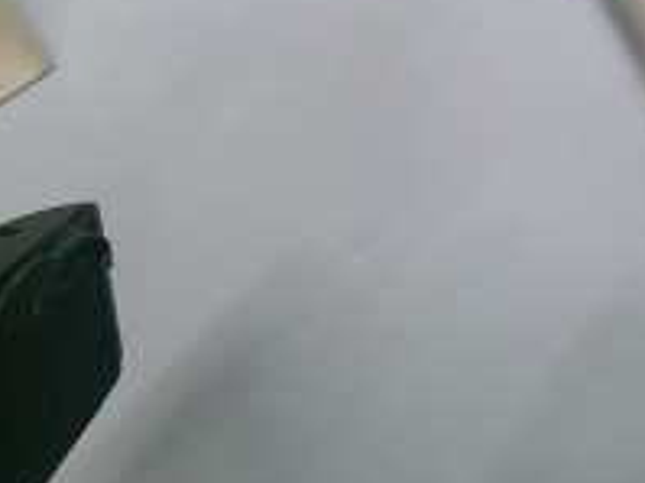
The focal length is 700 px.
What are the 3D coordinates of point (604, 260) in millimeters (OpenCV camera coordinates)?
(46, 3, 109)

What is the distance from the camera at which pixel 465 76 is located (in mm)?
125

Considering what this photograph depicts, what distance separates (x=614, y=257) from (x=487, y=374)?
0.03m

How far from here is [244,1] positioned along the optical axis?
0.459ft

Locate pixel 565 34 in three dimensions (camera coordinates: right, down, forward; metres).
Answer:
(0.045, -0.038, 0.125)

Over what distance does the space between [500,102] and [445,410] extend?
0.06 metres

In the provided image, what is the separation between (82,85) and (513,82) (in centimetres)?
8.1

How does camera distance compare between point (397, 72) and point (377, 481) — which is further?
point (397, 72)

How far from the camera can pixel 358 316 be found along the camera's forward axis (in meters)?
0.11

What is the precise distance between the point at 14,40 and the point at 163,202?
4.9cm

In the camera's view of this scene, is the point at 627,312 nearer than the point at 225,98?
Yes

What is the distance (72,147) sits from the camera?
0.14 m

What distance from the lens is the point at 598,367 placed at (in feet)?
0.34

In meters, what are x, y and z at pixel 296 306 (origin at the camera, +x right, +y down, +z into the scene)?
(-0.004, 0.011, 0.116)

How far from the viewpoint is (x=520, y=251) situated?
11.2 cm

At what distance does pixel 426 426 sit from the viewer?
106 mm

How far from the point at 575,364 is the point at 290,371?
0.146 feet

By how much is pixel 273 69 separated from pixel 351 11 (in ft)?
0.06

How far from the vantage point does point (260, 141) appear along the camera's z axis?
12.8 cm

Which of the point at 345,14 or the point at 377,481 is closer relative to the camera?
the point at 377,481

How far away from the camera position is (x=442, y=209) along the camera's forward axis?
0.12 metres
